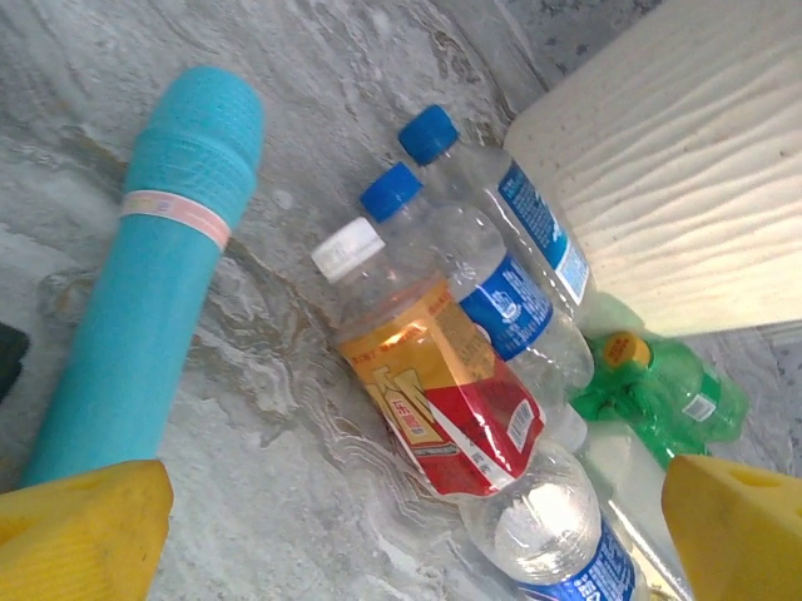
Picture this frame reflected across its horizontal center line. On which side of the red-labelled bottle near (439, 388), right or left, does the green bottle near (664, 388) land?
Right
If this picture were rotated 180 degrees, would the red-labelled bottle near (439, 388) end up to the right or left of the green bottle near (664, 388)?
Right
